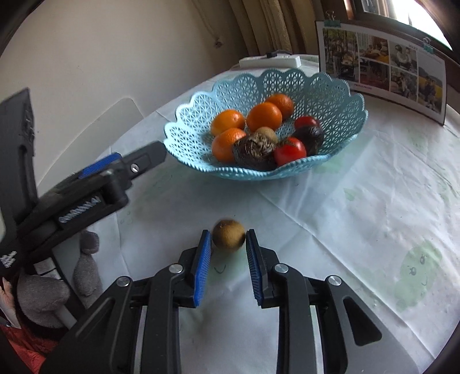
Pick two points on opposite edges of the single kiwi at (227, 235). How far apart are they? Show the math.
Real size ≈ 2.2 cm
Opposite edges: (225, 249), (231, 218)
Size in the image = √((231 - 225)² + (249 - 218)²) = 32 px
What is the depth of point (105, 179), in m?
0.072
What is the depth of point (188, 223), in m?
0.164
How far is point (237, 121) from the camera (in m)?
0.195
